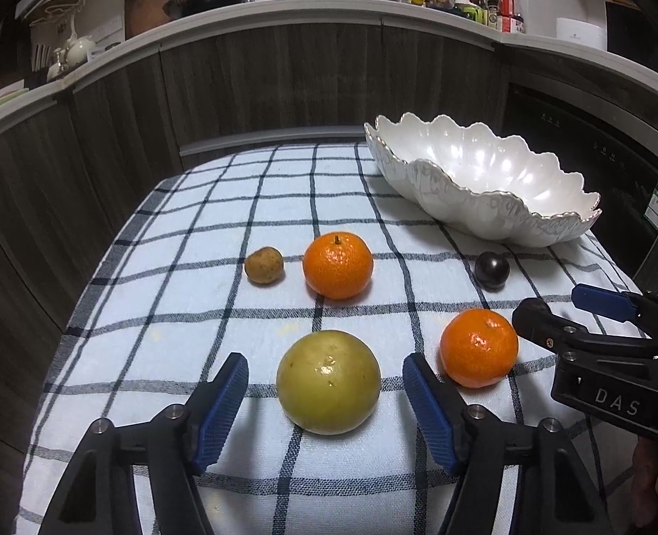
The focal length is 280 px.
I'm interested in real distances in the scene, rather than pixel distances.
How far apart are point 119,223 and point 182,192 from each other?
0.774 m

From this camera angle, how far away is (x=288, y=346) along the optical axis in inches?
6.16

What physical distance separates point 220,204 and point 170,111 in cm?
59.8

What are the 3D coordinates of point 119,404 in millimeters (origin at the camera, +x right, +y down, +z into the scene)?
(-127, 80, 116)

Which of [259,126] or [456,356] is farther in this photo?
[259,126]

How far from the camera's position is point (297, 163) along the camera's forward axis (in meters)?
0.356

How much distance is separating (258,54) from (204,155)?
1.107 ft

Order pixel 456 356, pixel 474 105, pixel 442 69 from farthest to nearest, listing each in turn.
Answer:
pixel 474 105
pixel 442 69
pixel 456 356

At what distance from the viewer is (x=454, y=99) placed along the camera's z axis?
66.0 cm

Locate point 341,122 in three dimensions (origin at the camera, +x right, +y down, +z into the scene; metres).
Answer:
(0.037, -0.411, 0.709)

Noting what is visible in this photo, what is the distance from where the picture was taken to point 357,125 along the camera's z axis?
721 mm

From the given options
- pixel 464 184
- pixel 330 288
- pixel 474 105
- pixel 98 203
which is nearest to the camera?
pixel 330 288

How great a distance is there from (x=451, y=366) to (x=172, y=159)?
87.8cm

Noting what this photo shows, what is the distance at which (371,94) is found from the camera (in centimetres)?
65.5

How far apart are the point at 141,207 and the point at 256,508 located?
0.324 metres

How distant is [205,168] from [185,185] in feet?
0.177

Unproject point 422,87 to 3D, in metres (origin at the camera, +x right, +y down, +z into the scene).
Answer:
(0.265, -0.519, 0.639)

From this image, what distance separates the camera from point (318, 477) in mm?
99

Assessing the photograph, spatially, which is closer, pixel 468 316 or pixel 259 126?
pixel 468 316

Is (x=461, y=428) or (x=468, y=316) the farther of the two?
(x=468, y=316)

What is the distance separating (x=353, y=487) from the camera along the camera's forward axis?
9.6 cm

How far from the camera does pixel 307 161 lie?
36.4 centimetres

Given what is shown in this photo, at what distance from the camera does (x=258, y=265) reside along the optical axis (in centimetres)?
18.3
